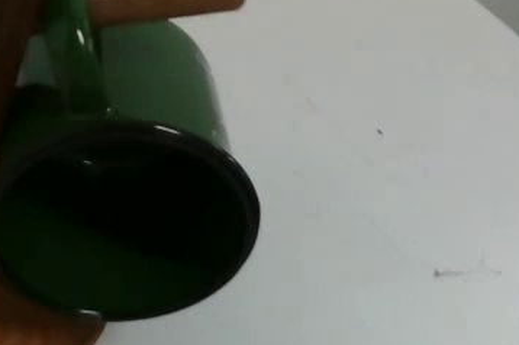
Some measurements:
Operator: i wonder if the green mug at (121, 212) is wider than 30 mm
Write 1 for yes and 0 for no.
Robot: 1
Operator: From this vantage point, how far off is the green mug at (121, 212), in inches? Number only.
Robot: 13.3
